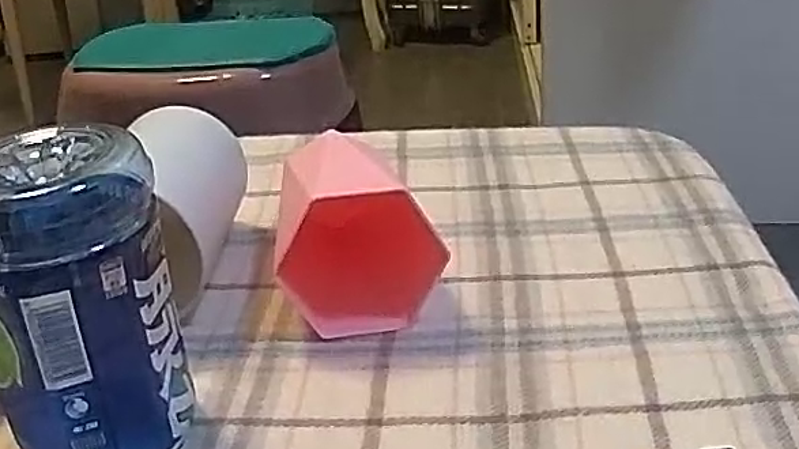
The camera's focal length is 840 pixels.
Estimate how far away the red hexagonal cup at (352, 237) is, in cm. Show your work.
Physical size ≈ 6.3 cm
Endpoints: (280, 289), (412, 195)
Size in the image = √((412 - 280)² + (289 - 195)²) = 162 px
Distance from the camera = focal length · physical size / size in the image = 840 · 6.3 / 162 = 32.7 cm
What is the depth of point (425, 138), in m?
0.512
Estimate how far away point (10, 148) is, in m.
0.263
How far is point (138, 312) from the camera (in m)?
0.257
